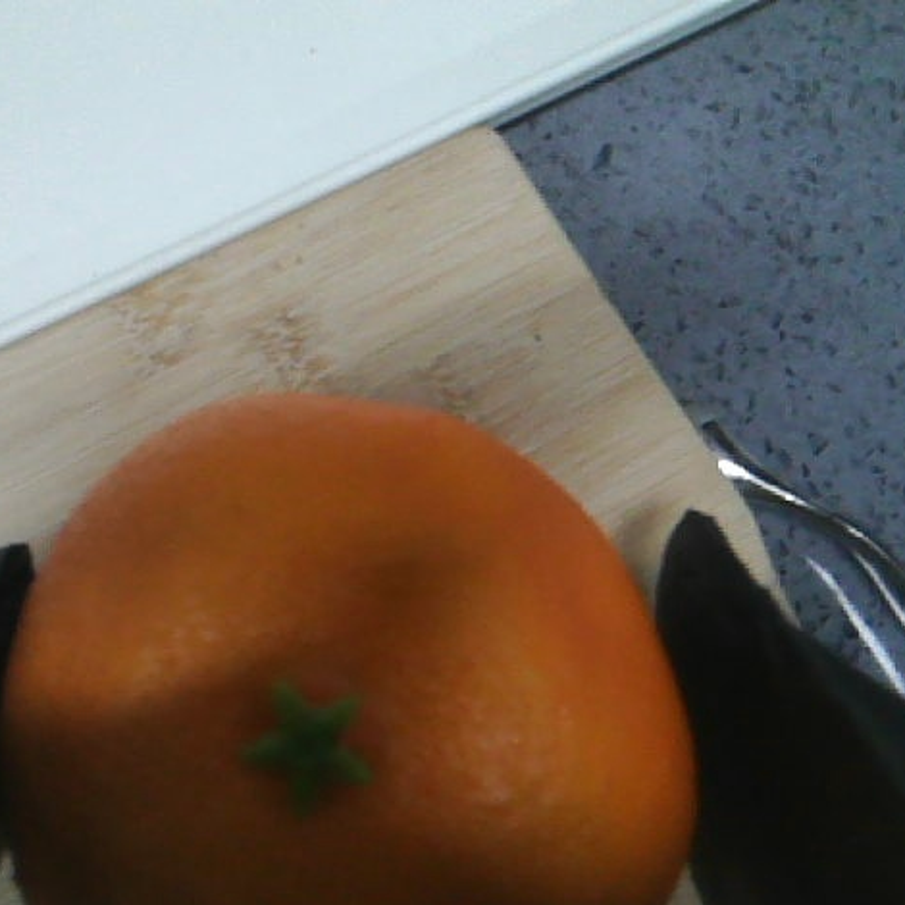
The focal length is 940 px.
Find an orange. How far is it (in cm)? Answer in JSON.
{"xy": [364, 563], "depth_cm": 8.5}
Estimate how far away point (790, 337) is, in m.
0.17
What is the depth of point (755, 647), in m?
0.09
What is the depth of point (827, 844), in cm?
7.6
